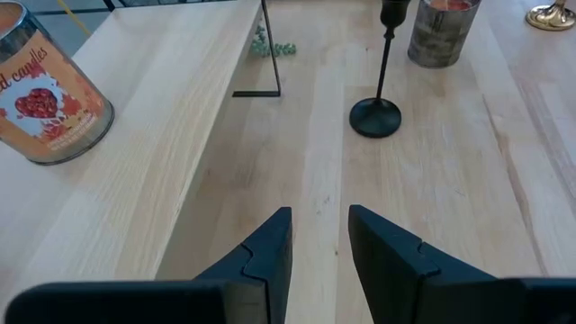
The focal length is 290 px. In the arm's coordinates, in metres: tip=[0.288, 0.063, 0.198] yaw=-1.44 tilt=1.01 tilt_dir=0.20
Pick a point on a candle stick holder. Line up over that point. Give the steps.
Candle stick holder: at (374, 113)
Spot straight below the gripper: (329, 320)
Gap right in the picture ≈ 0.081 m
Gap up in the picture ≈ 0.242 m
Picture right, in the arm's axes = (cos(yaw), sin(yaw)) = (cos(-1.44), sin(-1.44)) = (0.130, -0.991)
Picture up, in the arm's axes = (-sin(yaw), cos(yaw)) = (0.991, 0.130)
Move = gap right × picture right + gap up × picture up = 0.081 × (0.130, -0.991) + 0.242 × (0.991, 0.130) = (0.250, -0.049) m
Target = tip + move = (0.288, 0.063) + (0.250, -0.049) = (0.538, 0.014) m
Distance to move = √(0.250² + (-0.049)²) = 0.255 m
Lined up already (within 0.02 m)? 0.255 ≥ 0.02, so no
